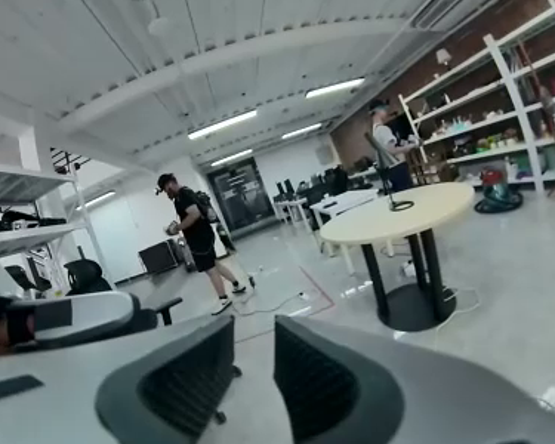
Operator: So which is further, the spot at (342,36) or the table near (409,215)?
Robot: The spot at (342,36).
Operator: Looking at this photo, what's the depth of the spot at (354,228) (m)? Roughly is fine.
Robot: 1.2 meters.
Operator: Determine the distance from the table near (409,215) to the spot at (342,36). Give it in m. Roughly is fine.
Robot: 2.6 meters.
